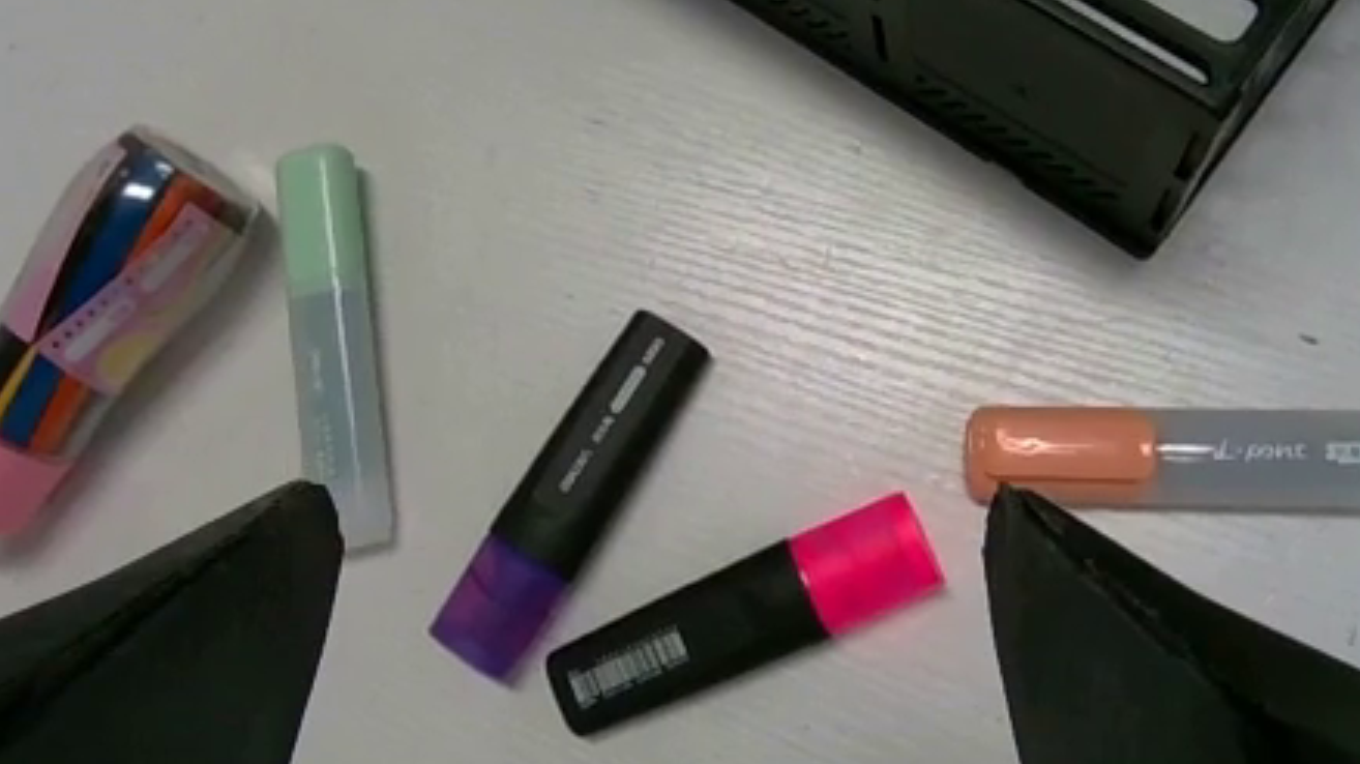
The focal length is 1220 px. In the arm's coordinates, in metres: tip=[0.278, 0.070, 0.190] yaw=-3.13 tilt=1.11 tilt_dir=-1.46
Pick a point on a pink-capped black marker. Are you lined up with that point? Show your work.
Pink-capped black marker: at (743, 616)
Going straight down, the gripper lands at: (816, 582)
Gap right in the image ≈ -0.019 m
Gap up in the image ≈ -0.009 m
Image right, in the arm's axes = (cos(yaw), sin(yaw)) = (cos(-3.13), sin(-3.13)) = (-1.000, -0.012)
Image up, in the arm's axes = (-sin(yaw), cos(yaw)) = (0.012, -1.000)
Move = gap right · image right + gap up · image up = -0.019 · (-1.000, -0.012) + (-0.009) · (0.012, -1.000) = (0.019, 0.009) m
Target = tip + move = (0.278, 0.070) + (0.019, 0.009) = (0.297, 0.079) m
Length of the move = √(0.019² + 0.009²) = 0.021 m
Lined up (within 0.02 m)? 0.021 ≥ 0.02, so no
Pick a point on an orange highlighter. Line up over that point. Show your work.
Orange highlighter: at (1215, 458)
Going straight down, the gripper lands at: (816, 582)
Gap right in the image ≈ 0.096 m
Gap up in the image ≈ 0.029 m
Image right, in the arm's axes = (cos(yaw), sin(yaw)) = (cos(-3.13), sin(-3.13)) = (-1.000, -0.012)
Image up, in the arm's axes = (-sin(yaw), cos(yaw)) = (0.012, -1.000)
Move = gap right · image right + gap up · image up = 0.096 · (-1.000, -0.012) + 0.029 · (0.012, -1.000) = (-0.096, -0.030) m
Target = tip + move = (0.278, 0.070) + (-0.096, -0.030) = (0.182, 0.040) m
Length of the move = √((-0.096)² + (-0.030)²) = 0.101 m
Lined up before the move (within 0.02 m)? 0.101 ≥ 0.02, so no
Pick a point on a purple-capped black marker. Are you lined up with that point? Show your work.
Purple-capped black marker: at (572, 495)
Going straight down, the gripper lands at: (816, 582)
Gap right in the image ≈ -0.065 m
Gap up in the image ≈ 0.023 m
Image right, in the arm's axes = (cos(yaw), sin(yaw)) = (cos(-3.13), sin(-3.13)) = (-1.000, -0.012)
Image up, in the arm's axes = (-sin(yaw), cos(yaw)) = (0.012, -1.000)
Move = gap right · image right + gap up · image up = -0.065 · (-1.000, -0.012) + 0.023 · (0.012, -1.000) = (0.065, -0.022) m
Target = tip + move = (0.278, 0.070) + (0.065, -0.022) = (0.343, 0.048) m
Length of the move = √(0.065² + (-0.022)²) = 0.069 m
Lined up (within 0.02 m)? 0.069 ≥ 0.02, so no
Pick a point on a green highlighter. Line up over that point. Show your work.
Green highlighter: at (333, 340)
Going straight down, the gripper lands at: (816, 582)
Gap right in the image ≈ -0.137 m
Gap up in the image ≈ 0.068 m
Image right, in the arm's axes = (cos(yaw), sin(yaw)) = (cos(-3.13), sin(-3.13)) = (-1.000, -0.012)
Image up, in the arm's axes = (-sin(yaw), cos(yaw)) = (0.012, -1.000)
Move = gap right · image right + gap up · image up = -0.137 · (-1.000, -0.012) + 0.068 · (0.012, -1.000) = (0.138, -0.066) m
Target = tip + move = (0.278, 0.070) + (0.138, -0.066) = (0.416, 0.004) m
Length of the move = √(0.138² + (-0.066)²) = 0.153 m
Lined up before the move (within 0.02 m)? 0.153 ≥ 0.02, so no
